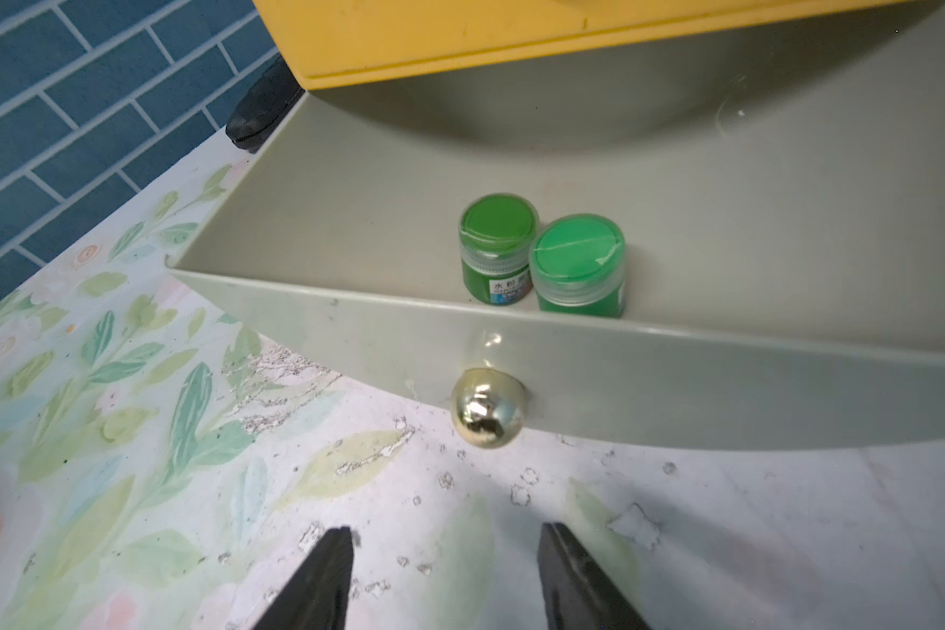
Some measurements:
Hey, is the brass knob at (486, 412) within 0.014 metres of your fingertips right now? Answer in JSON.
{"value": false}
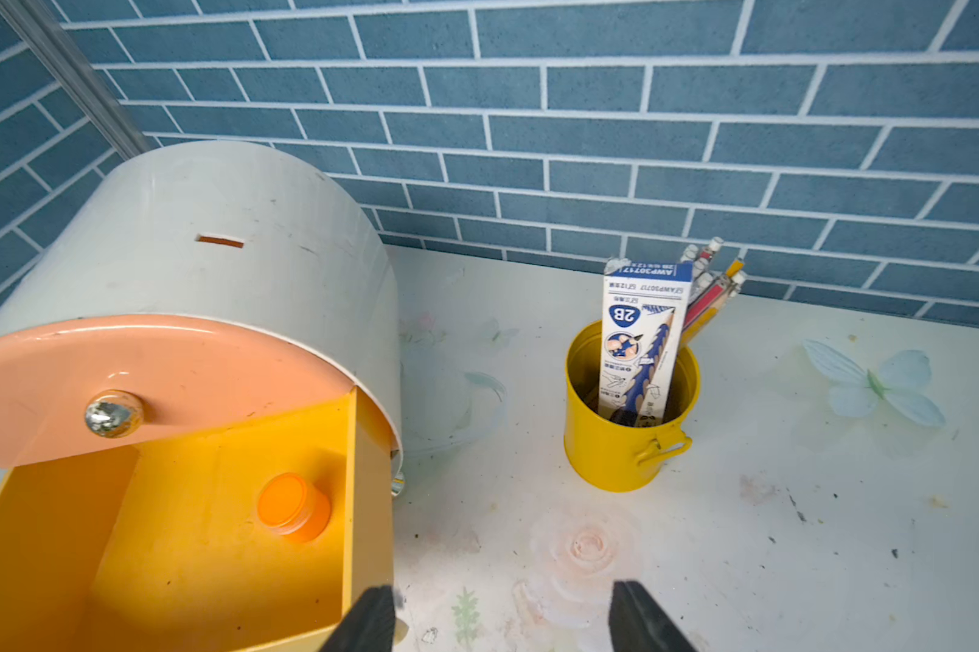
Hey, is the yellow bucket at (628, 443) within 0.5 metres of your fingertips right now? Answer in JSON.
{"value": true}
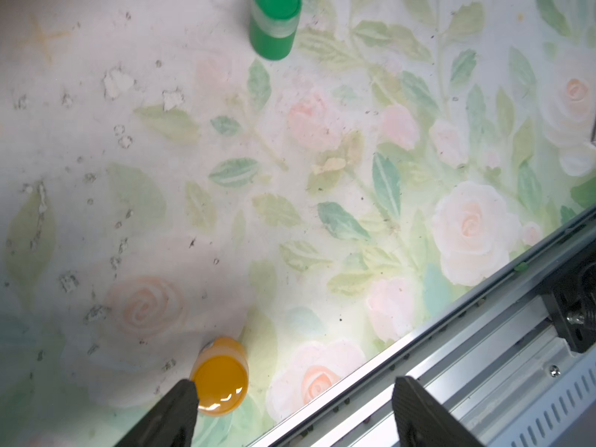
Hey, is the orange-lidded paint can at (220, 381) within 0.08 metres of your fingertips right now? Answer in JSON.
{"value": true}
